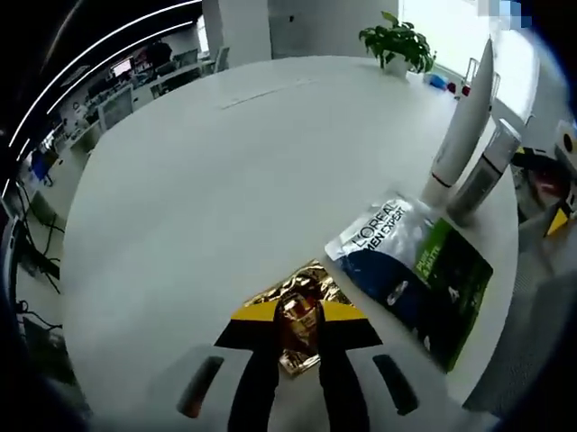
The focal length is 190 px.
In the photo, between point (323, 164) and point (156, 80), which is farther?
point (156, 80)

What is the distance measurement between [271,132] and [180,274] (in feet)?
0.719

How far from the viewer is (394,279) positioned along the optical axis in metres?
0.125

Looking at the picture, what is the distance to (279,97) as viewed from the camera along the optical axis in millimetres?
353

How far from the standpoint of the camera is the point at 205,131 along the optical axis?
281 millimetres

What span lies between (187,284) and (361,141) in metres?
0.266

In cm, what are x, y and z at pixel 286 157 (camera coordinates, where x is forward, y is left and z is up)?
(22.1, 0.8, 7.0)

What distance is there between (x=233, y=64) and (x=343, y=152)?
2.864 meters

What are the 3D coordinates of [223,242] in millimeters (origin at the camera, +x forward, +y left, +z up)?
(157, 60, -23)

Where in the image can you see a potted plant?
(397, 43)

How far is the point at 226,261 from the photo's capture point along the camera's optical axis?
14.7cm

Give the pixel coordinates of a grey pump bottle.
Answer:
(482, 175)

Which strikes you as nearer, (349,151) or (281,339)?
(281,339)

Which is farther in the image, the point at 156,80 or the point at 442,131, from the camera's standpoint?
the point at 156,80

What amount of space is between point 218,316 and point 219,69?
6.270 ft

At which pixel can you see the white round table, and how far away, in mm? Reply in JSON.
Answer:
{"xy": [225, 180], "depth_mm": 203}

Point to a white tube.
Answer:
[464,127]

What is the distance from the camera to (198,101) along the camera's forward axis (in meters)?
0.403

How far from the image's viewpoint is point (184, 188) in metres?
0.200

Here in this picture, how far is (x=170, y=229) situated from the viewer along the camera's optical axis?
0.547 ft

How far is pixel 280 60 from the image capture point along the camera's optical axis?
29.71 inches
